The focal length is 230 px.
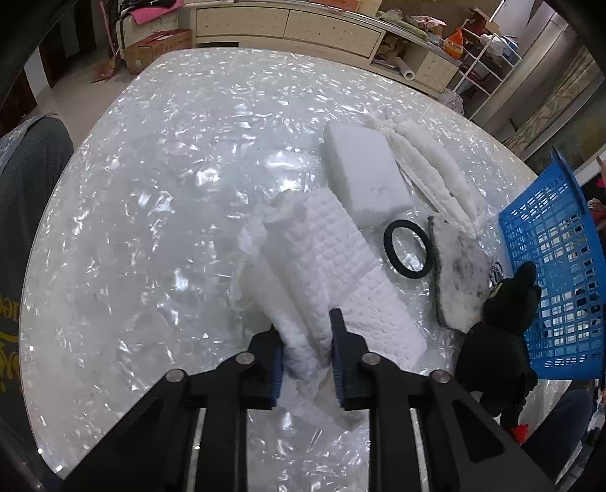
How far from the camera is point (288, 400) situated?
106mm

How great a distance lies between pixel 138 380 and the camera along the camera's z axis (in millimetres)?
99

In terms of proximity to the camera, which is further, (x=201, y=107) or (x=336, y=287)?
(x=201, y=107)

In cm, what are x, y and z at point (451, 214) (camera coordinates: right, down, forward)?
(13.7, -3.7, 18.6)

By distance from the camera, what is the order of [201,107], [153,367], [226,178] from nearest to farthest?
1. [153,367]
2. [226,178]
3. [201,107]

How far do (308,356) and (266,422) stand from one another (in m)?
0.061

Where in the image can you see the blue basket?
[557, 273]

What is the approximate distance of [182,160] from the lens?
0.515ft

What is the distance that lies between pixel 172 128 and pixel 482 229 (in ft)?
1.067

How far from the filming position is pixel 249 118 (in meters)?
0.187

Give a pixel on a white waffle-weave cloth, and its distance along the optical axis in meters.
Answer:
(333, 261), 0.119 meters

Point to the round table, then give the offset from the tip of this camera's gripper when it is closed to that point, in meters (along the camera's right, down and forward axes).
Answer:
[152, 189], offset (-0.117, -0.083, 0.012)

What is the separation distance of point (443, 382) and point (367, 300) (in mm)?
67

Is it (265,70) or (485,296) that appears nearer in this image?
(485,296)

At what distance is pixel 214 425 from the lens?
0.150 ft

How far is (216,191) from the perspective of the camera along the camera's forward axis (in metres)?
0.154

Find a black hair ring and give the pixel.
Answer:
(407, 248)

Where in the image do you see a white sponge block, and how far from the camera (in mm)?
(364, 174), 164 mm

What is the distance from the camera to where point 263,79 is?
0.218m

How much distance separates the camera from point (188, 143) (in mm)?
164

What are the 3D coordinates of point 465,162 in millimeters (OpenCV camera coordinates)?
(225, -128, 254)

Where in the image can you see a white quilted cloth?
(432,170)

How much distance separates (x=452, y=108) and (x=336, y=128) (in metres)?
1.861
